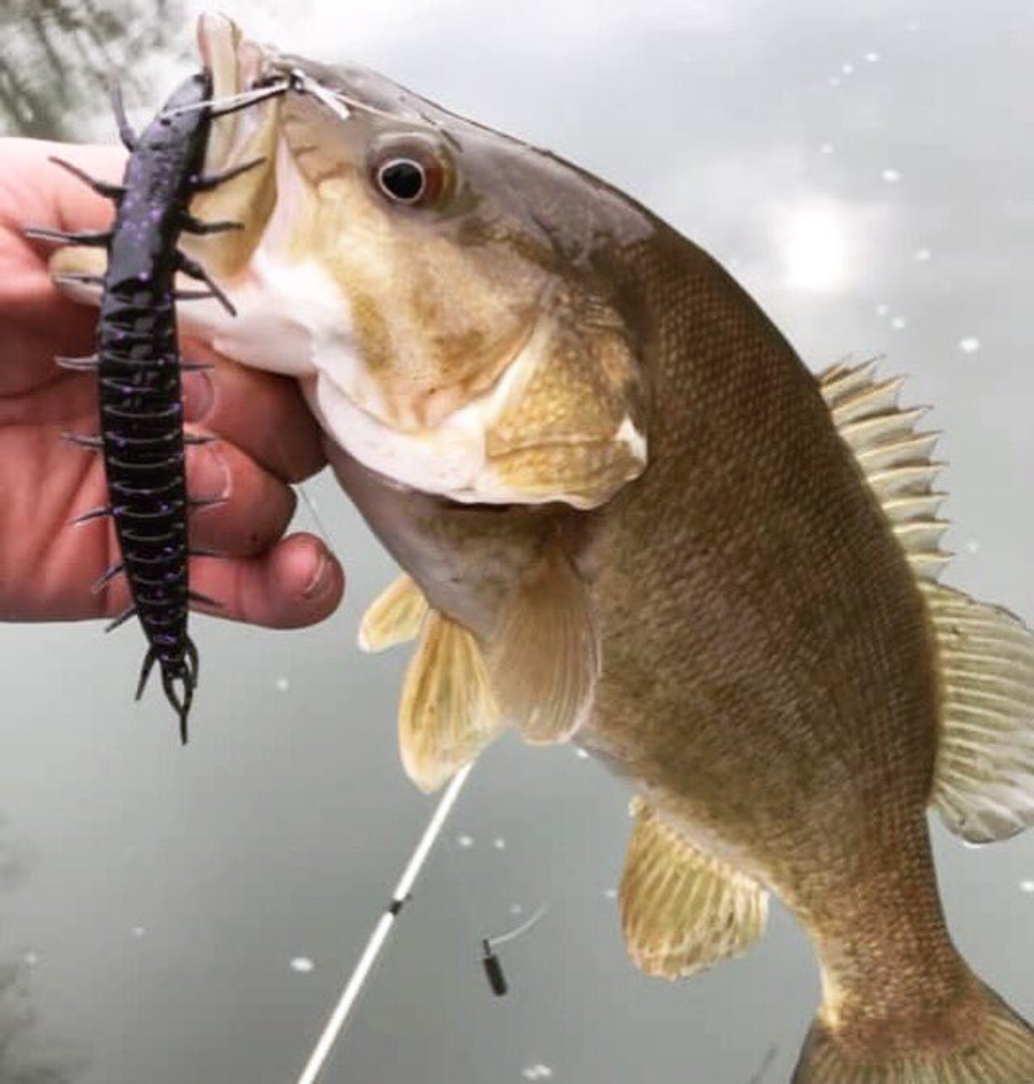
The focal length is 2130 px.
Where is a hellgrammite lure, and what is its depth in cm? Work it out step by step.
Location: (152, 372)
Endpoints: (181, 735), (191, 76)
Apparent span = sqrt((191 - 181)**2 + (735 - 76)**2) = 659 px
Real span ~ 11.5 cm
Depth = focal length * real span / apparent span = 2130 * 11.5 / 659 = 37.2 cm
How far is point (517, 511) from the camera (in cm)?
43.5
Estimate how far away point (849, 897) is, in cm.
50.8
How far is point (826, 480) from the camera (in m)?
0.46
